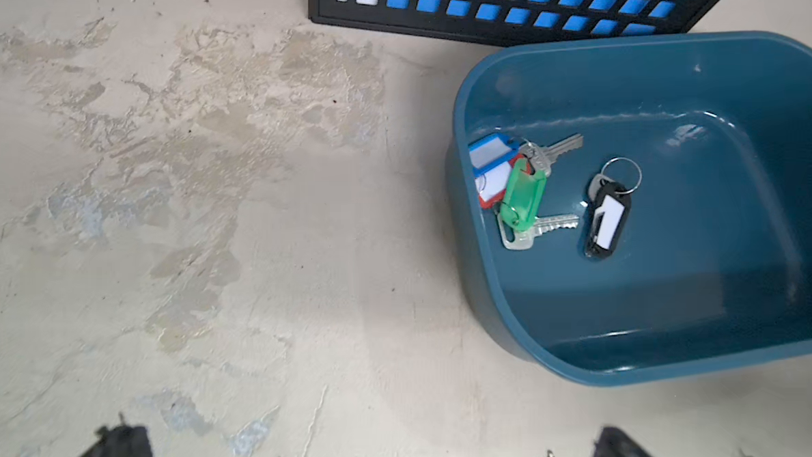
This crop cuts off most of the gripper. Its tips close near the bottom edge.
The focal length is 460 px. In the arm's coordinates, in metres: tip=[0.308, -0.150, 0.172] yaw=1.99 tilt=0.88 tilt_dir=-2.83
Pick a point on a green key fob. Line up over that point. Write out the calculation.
Green key fob: pixel (525, 186)
Where the gripper would land: (335, 421)
Gap right in the image ≈ 0.114 m
Gap up in the image ≈ 0.124 m
Image right, in the arm's axes = (cos(yaw), sin(yaw)) = (cos(1.99), sin(1.99)) = (-0.407, 0.913)
Image up, in the arm's axes = (-sin(yaw), cos(yaw)) = (-0.913, -0.407)
Move = gap right * image right + gap up * image up = 0.114 * (-0.407, 0.913) + 0.124 * (-0.913, -0.407) = (-0.160, 0.054) m
New position = tip + move = (0.308, -0.150) + (-0.160, 0.054) = (0.148, -0.096) m
Distance to move = sqrt((-0.160)^2 + 0.054^2) = 0.169 m
Lined up to begin with (within 0.02 m)? 0.169 >= 0.02, so no
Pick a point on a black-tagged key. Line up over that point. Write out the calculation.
Black-tagged key: pixel (612, 203)
Where the gripper would land: (335, 421)
Gap right in the image ≈ 0.171 m
Gap up in the image ≈ 0.115 m
Image right, in the arm's axes = (cos(yaw), sin(yaw)) = (cos(1.99), sin(1.99)) = (-0.407, 0.913)
Image up, in the arm's axes = (-sin(yaw), cos(yaw)) = (-0.913, -0.407)
Move = gap right * image right + gap up * image up = 0.171 * (-0.407, 0.913) + 0.115 * (-0.913, -0.407) = (-0.175, 0.109) m
New position = tip + move = (0.308, -0.150) + (-0.175, 0.109) = (0.133, -0.041) m
Distance to move = sqrt((-0.175)^2 + 0.109^2) = 0.206 m
Lined up to begin with (within 0.02 m)? 0.206 >= 0.02, so no
